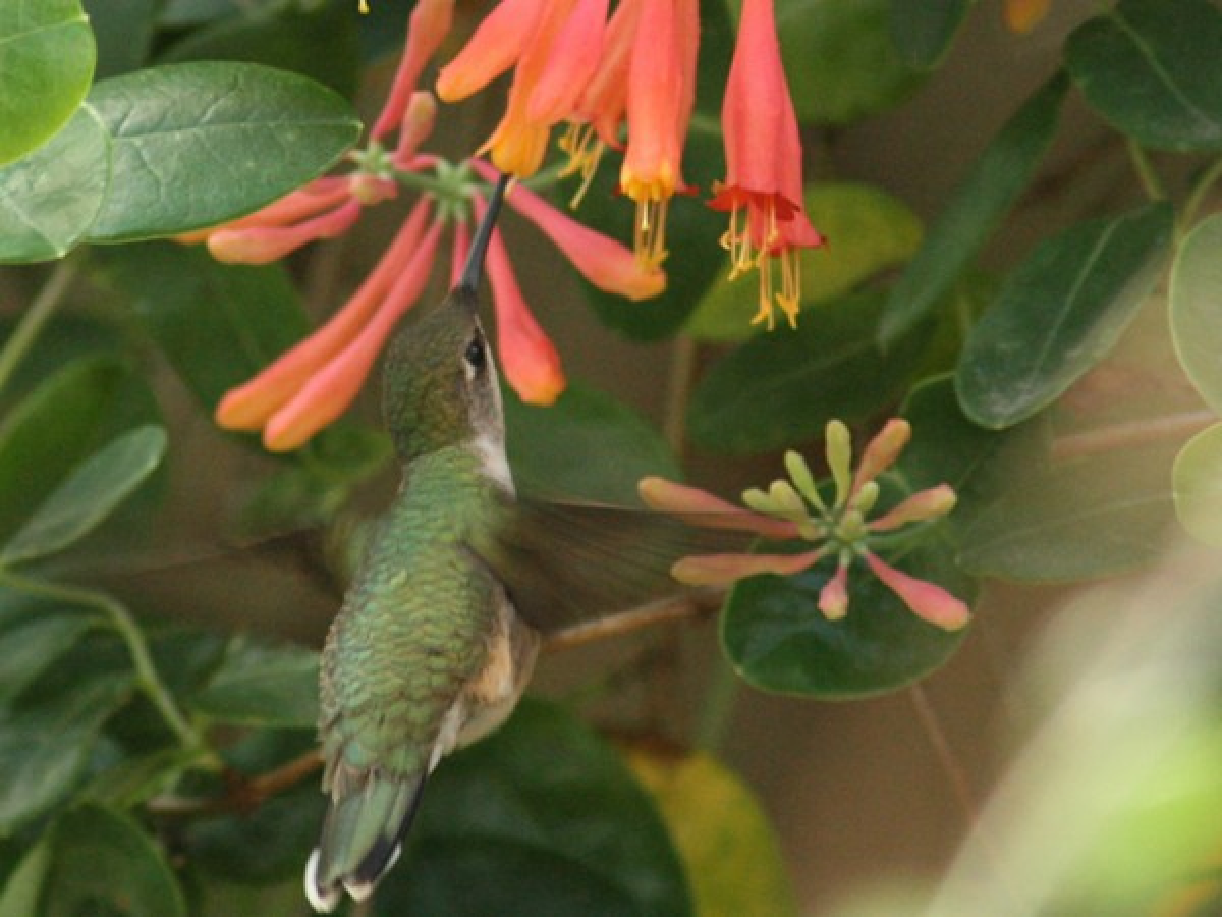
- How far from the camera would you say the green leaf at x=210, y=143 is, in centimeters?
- Its depth is about 35.1 cm.
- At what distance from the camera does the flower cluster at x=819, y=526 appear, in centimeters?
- About 36.4 cm.
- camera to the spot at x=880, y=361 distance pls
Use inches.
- Close to 17.4 in.
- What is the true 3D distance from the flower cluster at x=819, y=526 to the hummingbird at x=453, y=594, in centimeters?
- Best guess: 4.7 cm.
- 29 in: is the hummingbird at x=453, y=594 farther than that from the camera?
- no
